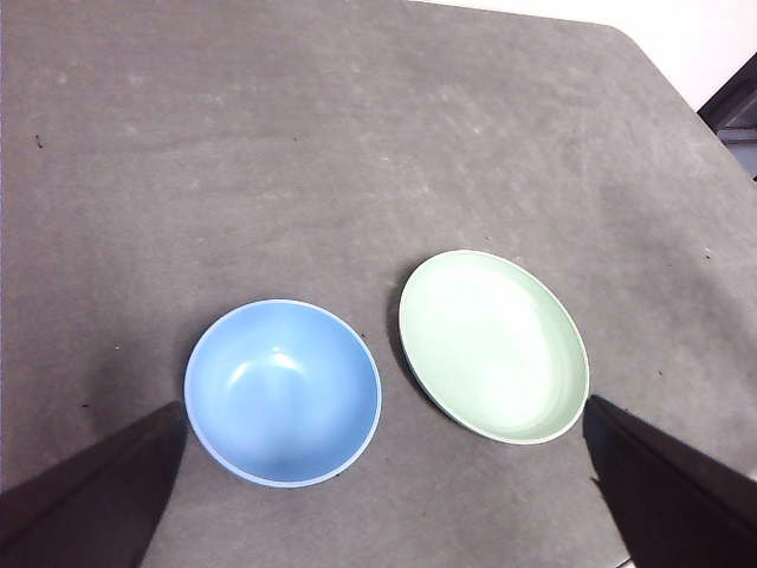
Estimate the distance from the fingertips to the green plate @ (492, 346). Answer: About 41.2 centimeters
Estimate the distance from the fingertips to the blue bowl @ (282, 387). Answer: About 31.2 centimeters
